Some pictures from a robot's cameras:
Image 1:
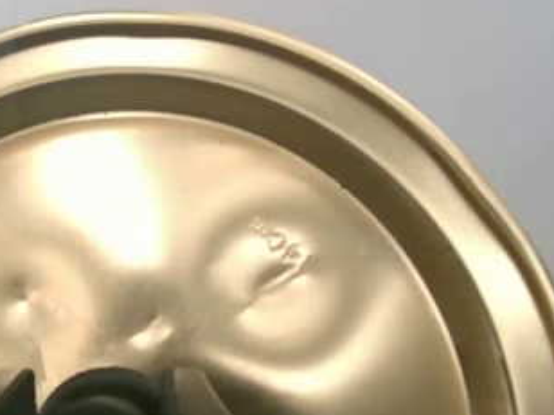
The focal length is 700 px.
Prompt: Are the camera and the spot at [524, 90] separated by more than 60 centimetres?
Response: no

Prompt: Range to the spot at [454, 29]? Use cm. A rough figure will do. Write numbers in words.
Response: forty centimetres

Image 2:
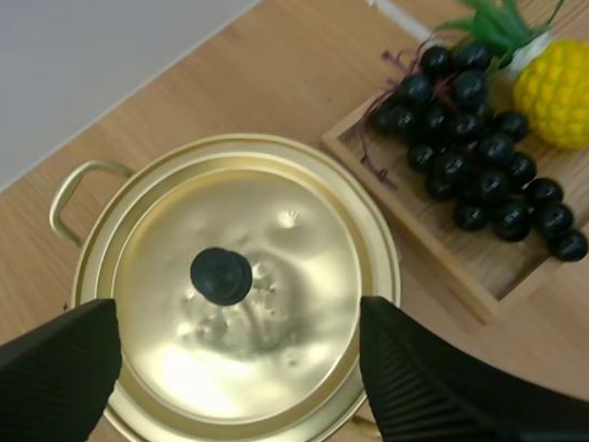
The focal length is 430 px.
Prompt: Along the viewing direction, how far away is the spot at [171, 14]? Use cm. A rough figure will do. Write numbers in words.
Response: thirty-two centimetres

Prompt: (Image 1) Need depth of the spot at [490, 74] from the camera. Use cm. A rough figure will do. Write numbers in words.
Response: forty-one centimetres

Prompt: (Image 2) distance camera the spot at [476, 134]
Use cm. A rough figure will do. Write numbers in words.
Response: twenty-five centimetres

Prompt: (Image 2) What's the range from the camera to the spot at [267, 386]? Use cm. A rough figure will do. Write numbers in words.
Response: twenty centimetres

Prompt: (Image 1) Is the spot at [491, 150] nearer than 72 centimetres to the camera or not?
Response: yes

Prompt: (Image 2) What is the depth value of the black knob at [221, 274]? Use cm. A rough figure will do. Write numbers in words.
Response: nineteen centimetres

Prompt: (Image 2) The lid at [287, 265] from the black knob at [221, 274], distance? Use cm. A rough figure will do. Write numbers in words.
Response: four centimetres

